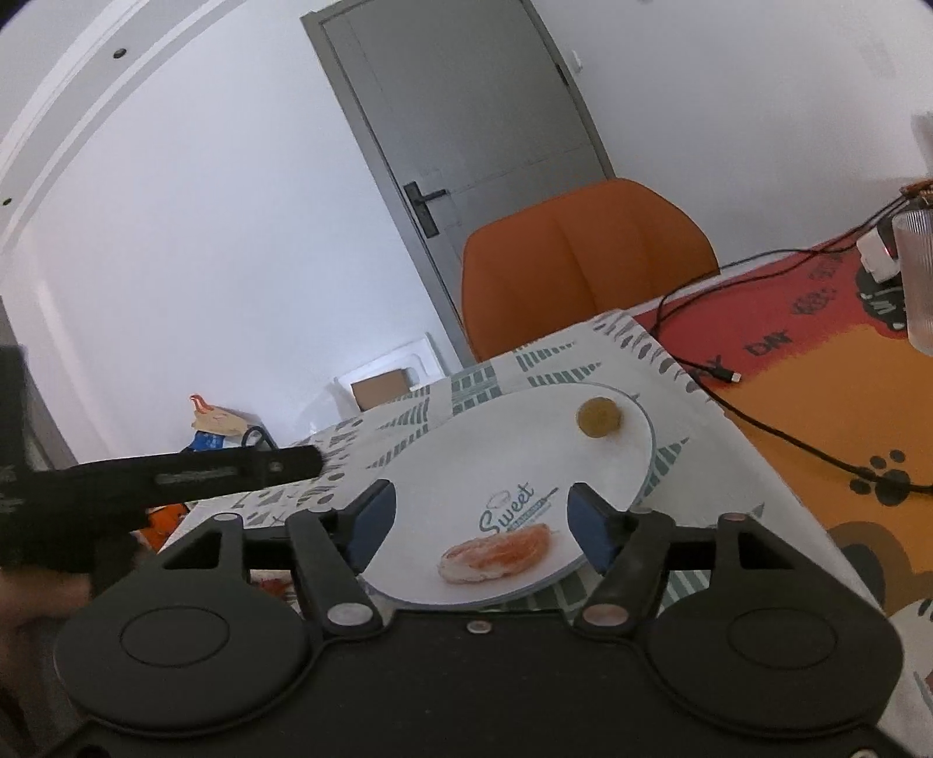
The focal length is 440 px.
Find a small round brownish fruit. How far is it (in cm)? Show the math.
Location: (597, 415)
Endpoints: (577, 422), (622, 412)
Span in pixels = √((622 − 577)² + (422 − 412)²) = 46 px
Physical span ≈ 3.1 cm
Distance from the camera = focal length × physical span ÷ span in pixels = 440 × 3.1 ÷ 46 = 29.7 cm
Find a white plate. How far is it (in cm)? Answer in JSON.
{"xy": [628, 466], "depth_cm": 23.0}
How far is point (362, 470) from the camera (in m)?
0.425
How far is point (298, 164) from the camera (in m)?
1.496
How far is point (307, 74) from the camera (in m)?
1.349
